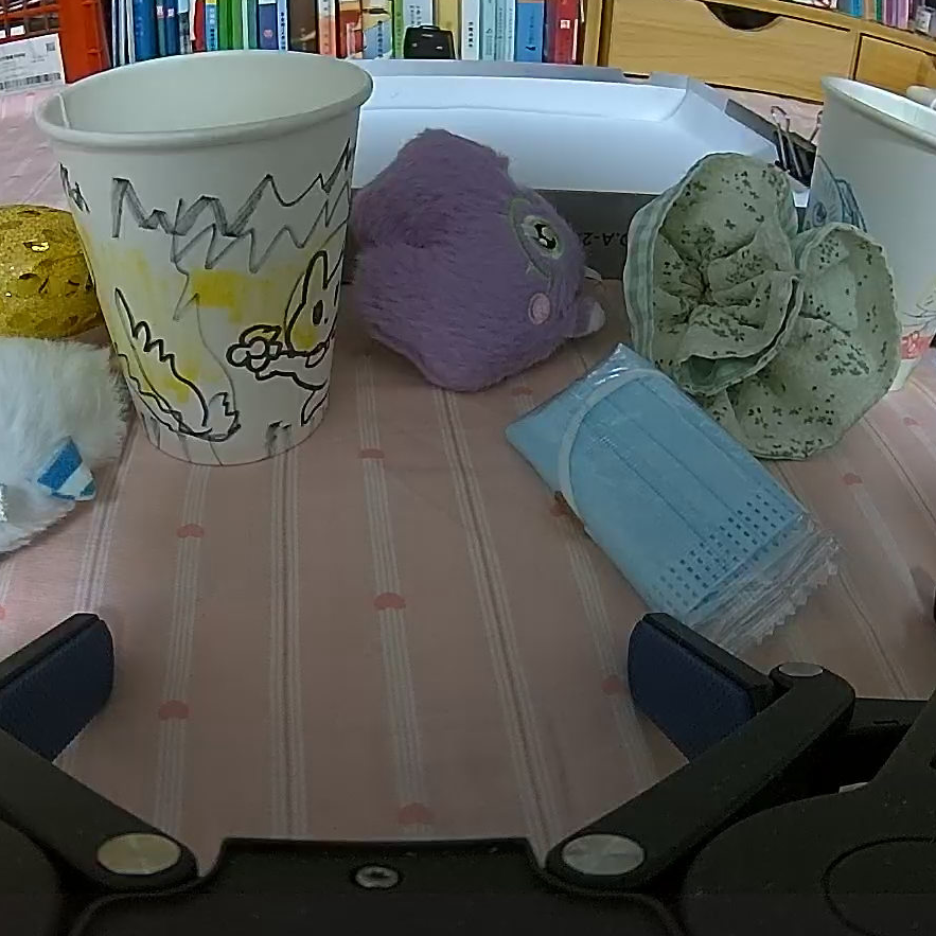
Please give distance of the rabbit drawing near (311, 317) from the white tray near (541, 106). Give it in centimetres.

31.9

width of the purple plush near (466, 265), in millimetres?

71

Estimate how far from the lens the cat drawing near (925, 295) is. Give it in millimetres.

196

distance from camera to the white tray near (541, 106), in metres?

0.428

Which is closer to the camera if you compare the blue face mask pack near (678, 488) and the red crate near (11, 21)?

blue face mask pack

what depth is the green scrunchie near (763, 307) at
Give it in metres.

0.185

